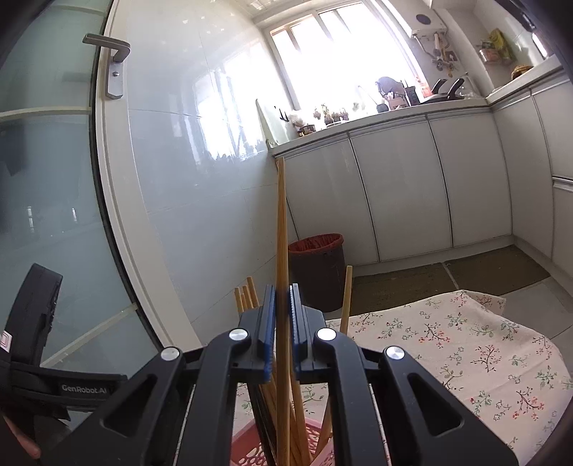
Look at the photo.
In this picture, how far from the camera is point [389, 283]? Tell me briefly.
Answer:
Somewhere near 37.4 inches.
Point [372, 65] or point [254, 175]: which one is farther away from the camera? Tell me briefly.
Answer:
It's point [372, 65].
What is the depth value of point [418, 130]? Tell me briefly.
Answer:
About 30.4 inches from the camera.
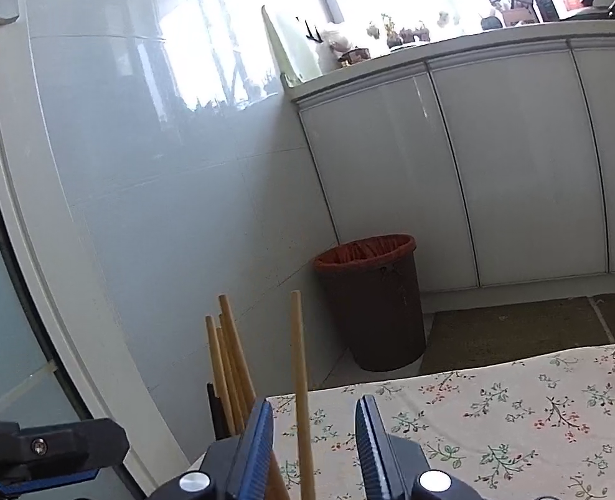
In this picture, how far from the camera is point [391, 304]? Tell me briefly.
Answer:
Somewhere near 34.7 inches.
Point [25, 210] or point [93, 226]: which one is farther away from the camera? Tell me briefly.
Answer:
It's point [93, 226].
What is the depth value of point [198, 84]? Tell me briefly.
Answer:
About 29.4 inches from the camera.
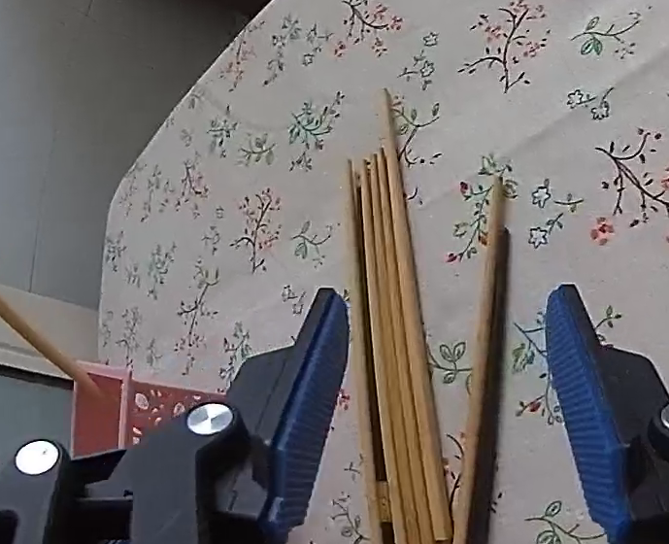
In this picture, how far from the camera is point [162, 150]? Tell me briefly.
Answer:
Somewhere near 20.9 inches.
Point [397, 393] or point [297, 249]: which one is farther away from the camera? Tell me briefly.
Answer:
It's point [297, 249].
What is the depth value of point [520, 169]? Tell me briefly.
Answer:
About 10.1 inches from the camera.
